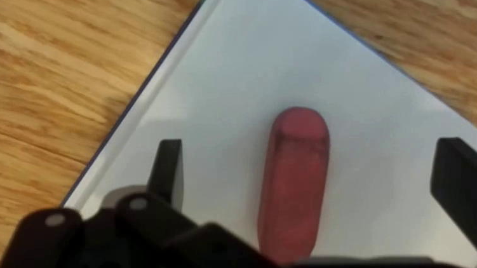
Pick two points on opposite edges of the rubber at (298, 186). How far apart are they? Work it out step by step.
Physical size ~ 2.2 cm
Endpoints: (262, 181), (324, 190)
Size in the image = sqrt((324 - 262)**2 + (190 - 181)**2) = 63 px
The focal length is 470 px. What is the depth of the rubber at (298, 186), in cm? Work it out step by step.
Depth = focal length * physical size / size in the image = 470 * 2.2 / 63 = 16.4 cm
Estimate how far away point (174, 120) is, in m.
0.195
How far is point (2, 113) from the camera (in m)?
0.196
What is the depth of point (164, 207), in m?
0.115
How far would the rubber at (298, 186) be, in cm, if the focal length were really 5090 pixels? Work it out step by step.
Depth = focal length * physical size / size in the image = 5090 * 2.2 / 63 = 177.7 cm
